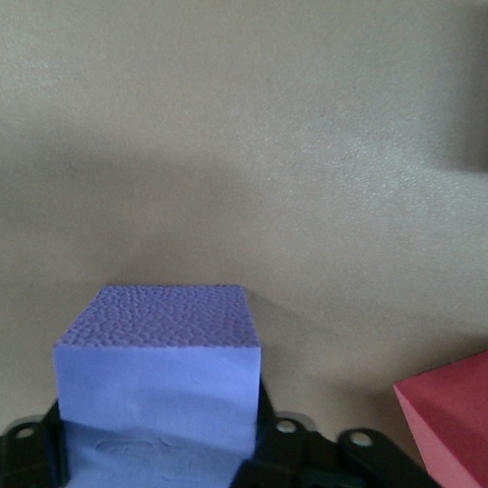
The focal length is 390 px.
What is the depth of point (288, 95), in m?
0.15
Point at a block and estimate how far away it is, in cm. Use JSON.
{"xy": [157, 365], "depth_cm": 11.3}
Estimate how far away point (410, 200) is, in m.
0.16
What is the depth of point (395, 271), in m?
0.16
